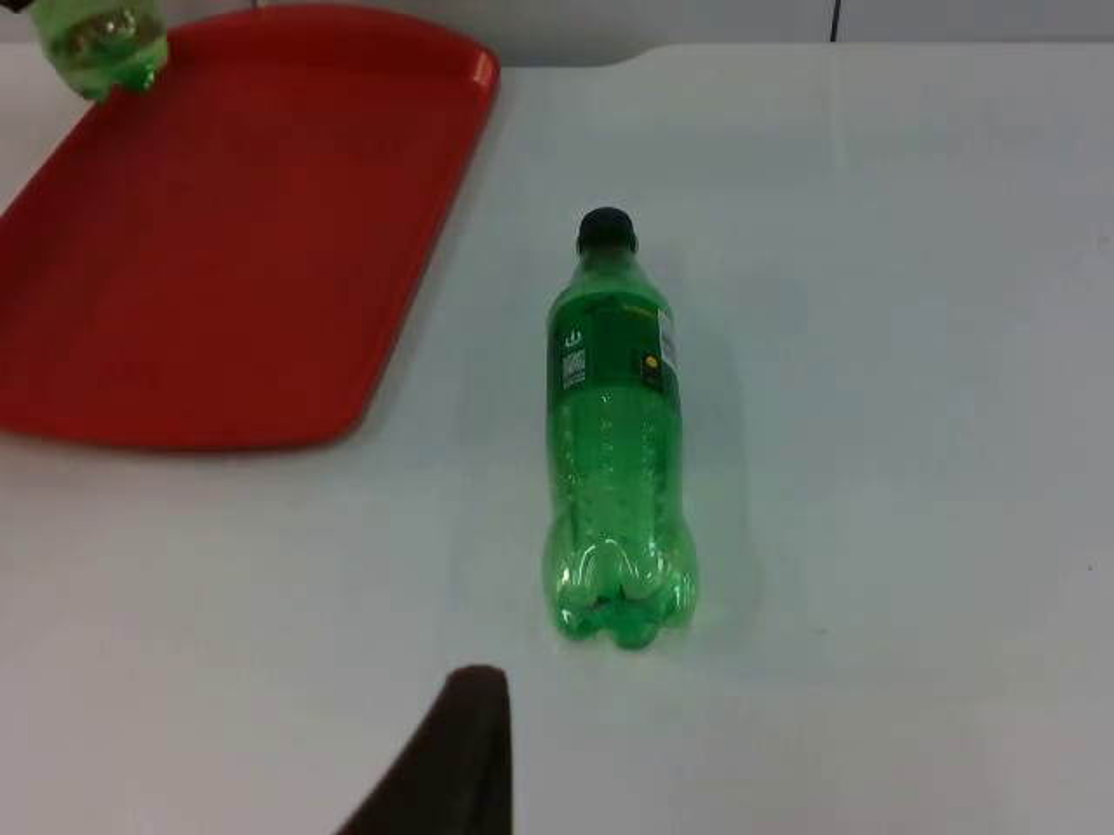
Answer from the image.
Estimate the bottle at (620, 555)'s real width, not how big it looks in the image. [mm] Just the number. 57
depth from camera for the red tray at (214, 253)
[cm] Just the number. 61.4
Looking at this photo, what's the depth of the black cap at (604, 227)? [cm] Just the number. 54.7
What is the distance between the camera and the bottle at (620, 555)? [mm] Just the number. 418
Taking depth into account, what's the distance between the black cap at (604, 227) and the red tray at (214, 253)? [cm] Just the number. 23.1
